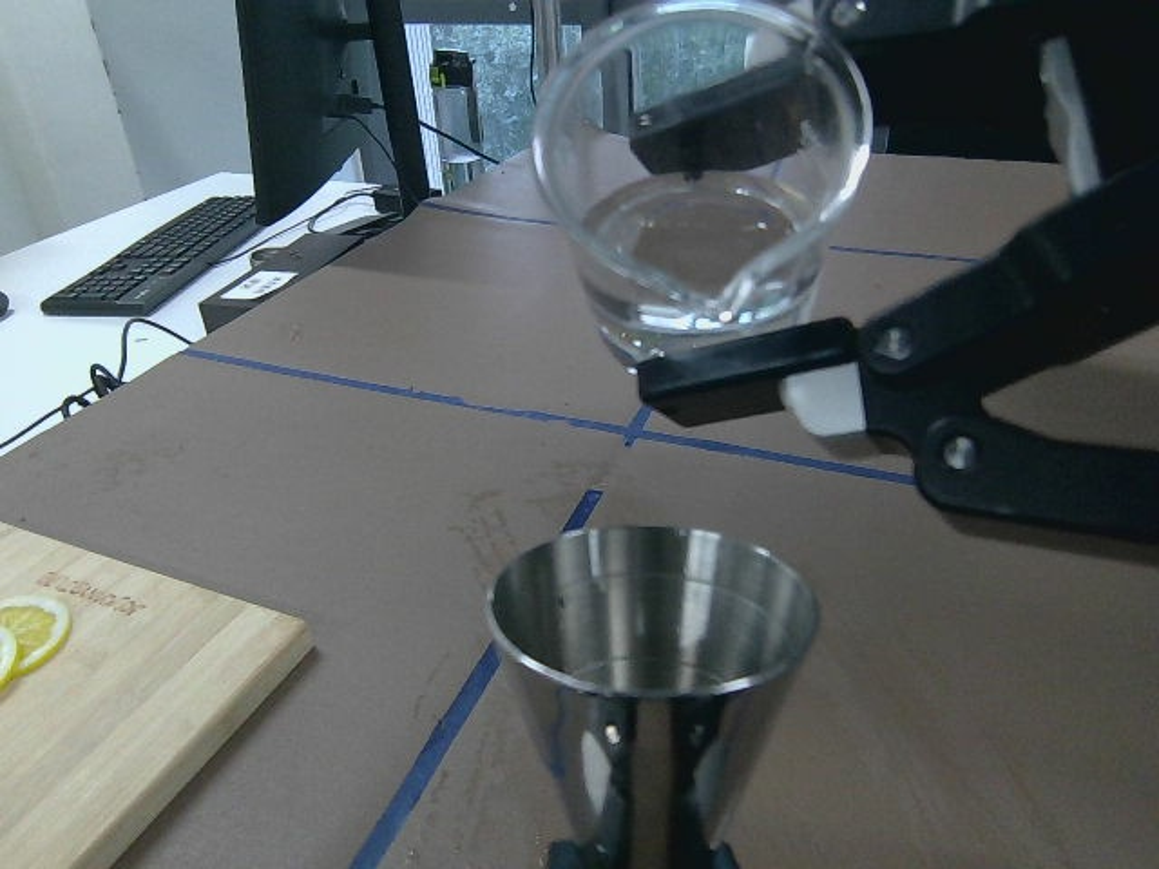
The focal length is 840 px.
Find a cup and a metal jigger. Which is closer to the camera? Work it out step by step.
Cup: at (701, 136), depth ≈ 15.3 cm
Metal jigger: at (654, 643), depth ≈ 22.9 cm
Depths: 15.3 < 22.9
Closer to the camera: cup
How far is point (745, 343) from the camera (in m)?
0.15
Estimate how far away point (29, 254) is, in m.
1.23
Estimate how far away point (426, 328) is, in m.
0.73
